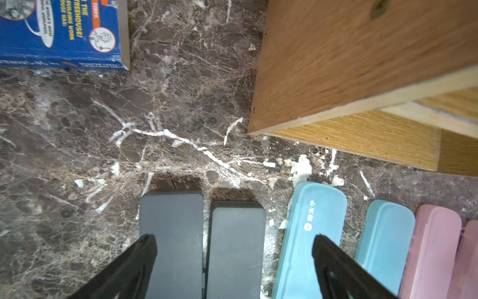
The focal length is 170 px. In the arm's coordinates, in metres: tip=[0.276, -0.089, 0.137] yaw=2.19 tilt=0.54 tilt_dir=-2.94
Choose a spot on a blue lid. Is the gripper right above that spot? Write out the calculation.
Blue lid: at (319, 201)
Where the gripper would land: (210, 192)
Gap right in the image ≈ 0.145 m
Gap up in the image ≈ -0.014 m
Image right, in the arm's axes = (cos(yaw), sin(yaw)) = (cos(2.19), sin(2.19)) = (-0.580, 0.814)
Image up, in the arm's axes = (-sin(yaw), cos(yaw)) = (-0.814, -0.580)
Move = gap right × image right + gap up × image up = 0.145 × (-0.580, 0.814) + (-0.014) × (-0.814, -0.580) = (-0.073, 0.126) m
New position = tip + move = (0.276, -0.089) + (-0.073, 0.126) = (0.203, 0.037) m
Length of the move = √((-0.073)² + 0.126²) = 0.146 m
Lined up (within 0.02 m)? 0.146 ≥ 0.02, so no
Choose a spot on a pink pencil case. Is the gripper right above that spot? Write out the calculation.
Pink pencil case: at (429, 267)
Where the gripper would land: (210, 192)
Gap right in the image ≈ 0.359 m
Gap up in the image ≈ -0.129 m
Image right, in the arm's axes = (cos(yaw), sin(yaw)) = (cos(2.19), sin(2.19)) = (-0.580, 0.814)
Image up, in the arm's axes = (-sin(yaw), cos(yaw)) = (-0.814, -0.580)
Move = gap right × image right + gap up × image up = 0.359 × (-0.580, 0.814) + (-0.129) × (-0.814, -0.580) = (-0.103, 0.367) m
New position = tip + move = (0.276, -0.089) + (-0.103, 0.367) = (0.173, 0.278) m
Length of the move = √((-0.103)² + 0.367²) = 0.381 m
Lined up (within 0.02 m)? 0.381 ≥ 0.02, so no
